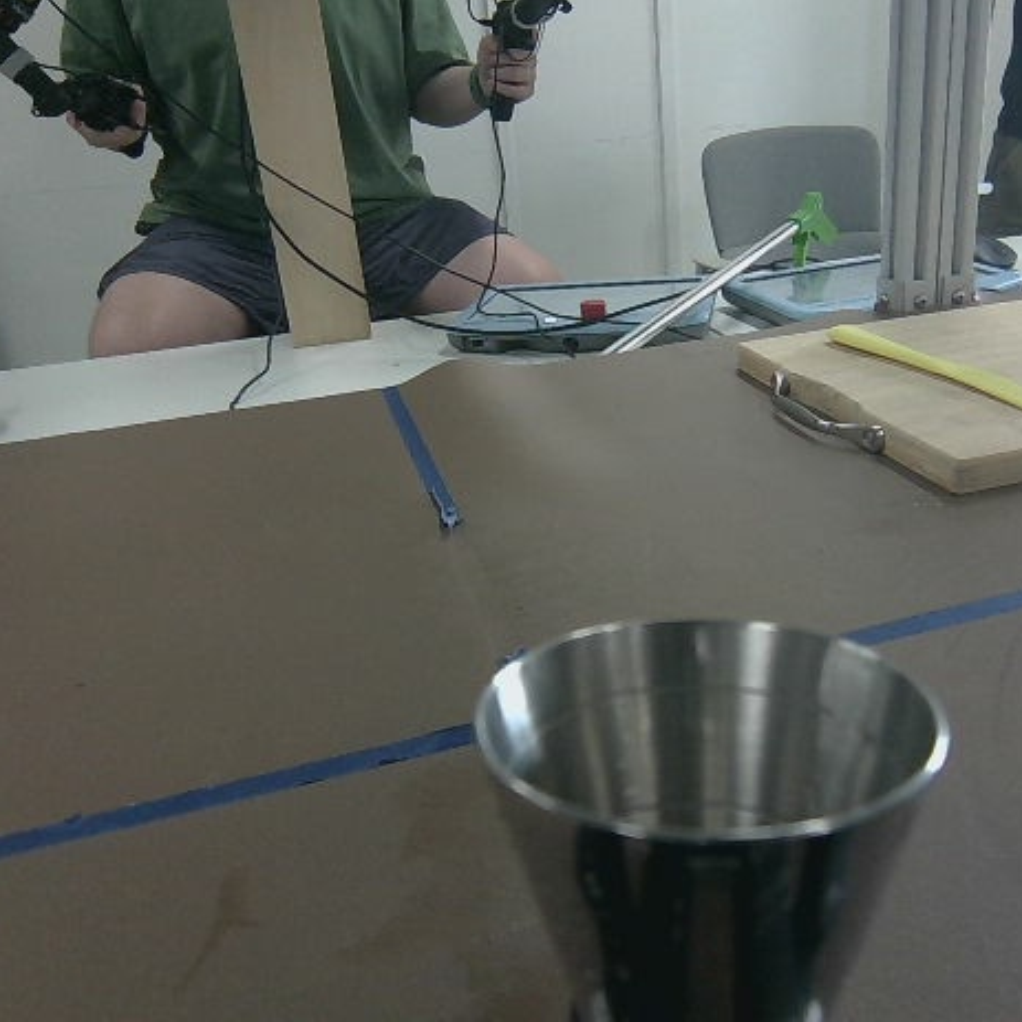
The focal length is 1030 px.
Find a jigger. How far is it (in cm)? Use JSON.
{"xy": [711, 782], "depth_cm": 21.5}
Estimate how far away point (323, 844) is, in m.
0.274
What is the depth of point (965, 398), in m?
0.522
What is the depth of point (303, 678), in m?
0.350
